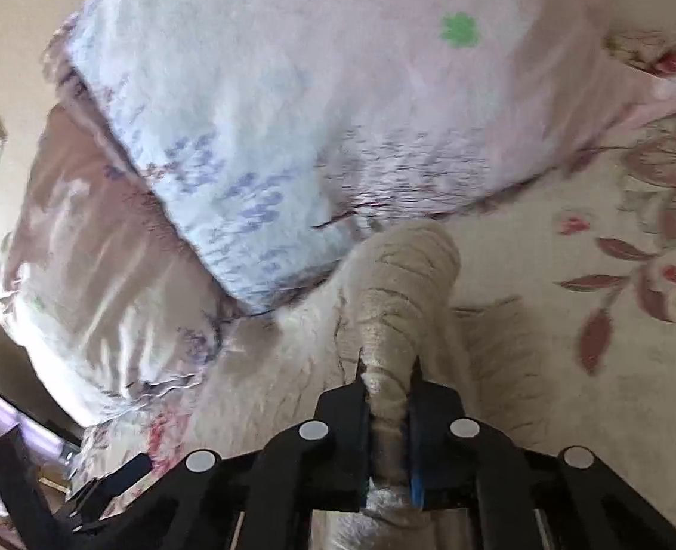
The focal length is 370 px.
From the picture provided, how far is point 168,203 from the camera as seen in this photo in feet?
1.024

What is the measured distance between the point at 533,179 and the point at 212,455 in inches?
10.60

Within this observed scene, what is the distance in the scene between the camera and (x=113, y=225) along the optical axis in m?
0.328

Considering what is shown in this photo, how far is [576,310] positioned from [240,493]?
0.185 meters

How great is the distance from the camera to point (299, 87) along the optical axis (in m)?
0.211

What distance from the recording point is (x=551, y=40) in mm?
170

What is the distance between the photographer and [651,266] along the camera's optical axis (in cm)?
14.8

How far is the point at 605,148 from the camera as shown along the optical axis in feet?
0.681

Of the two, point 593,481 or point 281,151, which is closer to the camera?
point 593,481

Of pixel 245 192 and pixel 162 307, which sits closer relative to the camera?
pixel 245 192

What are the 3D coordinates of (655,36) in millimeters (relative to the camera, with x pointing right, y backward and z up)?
(308, -202, 244)

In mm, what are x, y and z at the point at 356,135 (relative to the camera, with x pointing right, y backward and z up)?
(10, -227, 90)

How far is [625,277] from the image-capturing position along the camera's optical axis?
0.158 metres

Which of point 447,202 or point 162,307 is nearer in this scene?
point 447,202

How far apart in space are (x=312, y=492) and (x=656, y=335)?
0.570ft

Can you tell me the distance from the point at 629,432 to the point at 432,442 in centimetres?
12.1

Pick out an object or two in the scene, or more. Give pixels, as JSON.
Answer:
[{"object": "sweater", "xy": [408, 284]}]

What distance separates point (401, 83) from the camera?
0.650 ft
